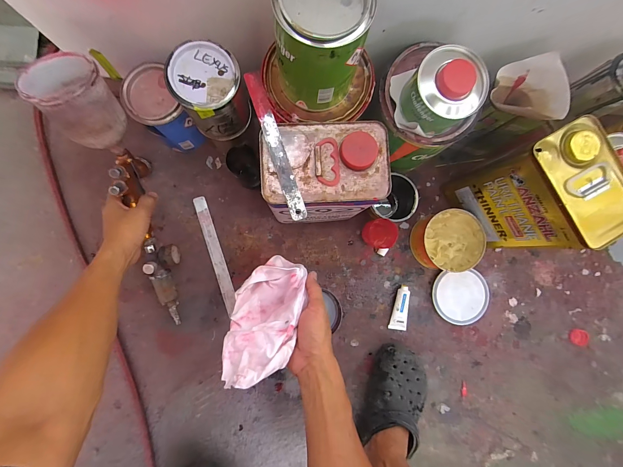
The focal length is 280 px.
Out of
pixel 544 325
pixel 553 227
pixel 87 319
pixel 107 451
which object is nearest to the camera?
pixel 87 319

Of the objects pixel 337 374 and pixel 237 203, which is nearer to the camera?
pixel 337 374

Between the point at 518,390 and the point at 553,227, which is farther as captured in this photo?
the point at 518,390

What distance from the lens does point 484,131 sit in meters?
0.529

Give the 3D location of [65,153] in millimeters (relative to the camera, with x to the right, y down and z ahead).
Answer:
(-518, -169, 593)

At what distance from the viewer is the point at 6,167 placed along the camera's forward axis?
0.585 meters

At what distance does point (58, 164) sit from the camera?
0.587 meters

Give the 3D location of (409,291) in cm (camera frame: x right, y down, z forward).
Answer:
(20.7, 12.3, 59.3)

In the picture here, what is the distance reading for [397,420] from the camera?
506 millimetres

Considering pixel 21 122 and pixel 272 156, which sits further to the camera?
pixel 21 122

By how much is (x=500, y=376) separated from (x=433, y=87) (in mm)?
609

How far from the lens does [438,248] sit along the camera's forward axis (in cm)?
58.3

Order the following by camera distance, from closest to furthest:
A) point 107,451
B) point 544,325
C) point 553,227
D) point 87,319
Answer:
point 87,319 → point 553,227 → point 107,451 → point 544,325

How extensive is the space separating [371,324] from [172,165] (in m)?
0.541

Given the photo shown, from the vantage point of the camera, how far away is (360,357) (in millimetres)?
593

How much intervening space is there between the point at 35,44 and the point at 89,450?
31.80 inches

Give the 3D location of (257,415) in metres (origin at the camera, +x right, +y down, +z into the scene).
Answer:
(-0.110, 0.372, 0.573)

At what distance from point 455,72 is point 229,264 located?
507mm

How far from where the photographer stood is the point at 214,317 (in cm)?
58.3

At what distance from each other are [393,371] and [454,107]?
1.588 feet

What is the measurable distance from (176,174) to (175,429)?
52.2 cm

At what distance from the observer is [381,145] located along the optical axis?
374 millimetres

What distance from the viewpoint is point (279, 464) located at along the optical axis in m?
0.566
